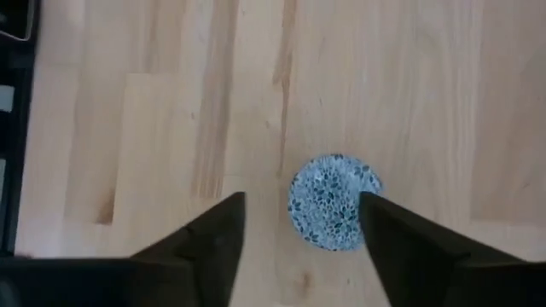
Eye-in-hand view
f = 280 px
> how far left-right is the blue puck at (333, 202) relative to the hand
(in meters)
0.026 meters to the right
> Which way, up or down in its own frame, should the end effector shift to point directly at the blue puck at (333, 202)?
down
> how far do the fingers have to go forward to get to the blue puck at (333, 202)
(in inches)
2.1 inches
